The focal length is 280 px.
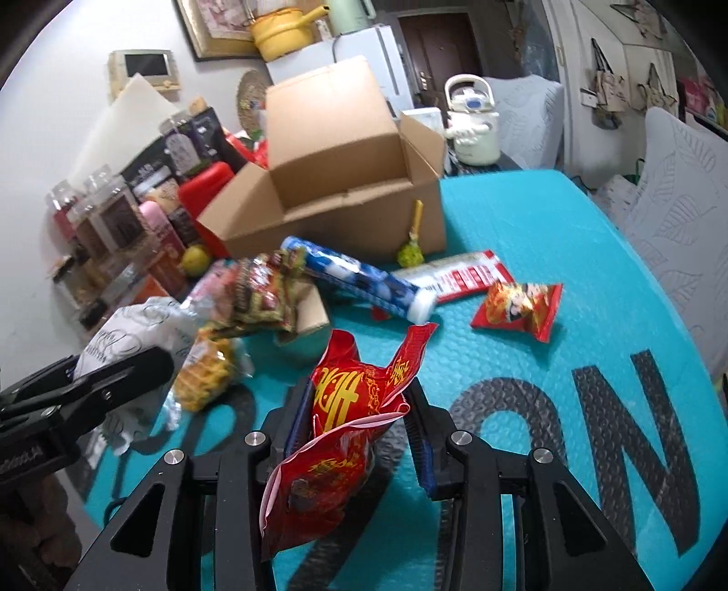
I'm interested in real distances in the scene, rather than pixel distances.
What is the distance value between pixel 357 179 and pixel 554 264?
35.2 centimetres

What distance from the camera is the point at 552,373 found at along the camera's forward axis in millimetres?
165

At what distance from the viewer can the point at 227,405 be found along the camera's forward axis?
224 millimetres

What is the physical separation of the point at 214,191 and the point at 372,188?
0.261 m

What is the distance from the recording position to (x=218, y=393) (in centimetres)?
22.7

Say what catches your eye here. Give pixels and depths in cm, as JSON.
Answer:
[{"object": "counter", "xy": [569, 273], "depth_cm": 21.7}, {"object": "red packet", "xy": [339, 437], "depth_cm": 8.4}]

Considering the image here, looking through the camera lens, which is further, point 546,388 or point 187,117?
point 187,117

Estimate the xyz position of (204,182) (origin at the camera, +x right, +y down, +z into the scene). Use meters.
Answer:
(-0.233, -0.195, 0.349)

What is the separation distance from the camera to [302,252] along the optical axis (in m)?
0.234

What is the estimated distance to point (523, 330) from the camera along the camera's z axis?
0.186 m

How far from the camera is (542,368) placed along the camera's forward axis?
17.1 cm

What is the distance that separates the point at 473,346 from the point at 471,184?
11.92 inches

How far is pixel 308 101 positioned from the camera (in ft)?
1.391

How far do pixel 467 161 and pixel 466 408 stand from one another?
50.1cm

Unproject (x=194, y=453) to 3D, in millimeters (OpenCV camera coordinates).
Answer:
(-144, 126, 194)

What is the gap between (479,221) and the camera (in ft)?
1.034

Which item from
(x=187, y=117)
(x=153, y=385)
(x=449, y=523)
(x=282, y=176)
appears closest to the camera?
(x=153, y=385)

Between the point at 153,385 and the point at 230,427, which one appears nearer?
the point at 153,385
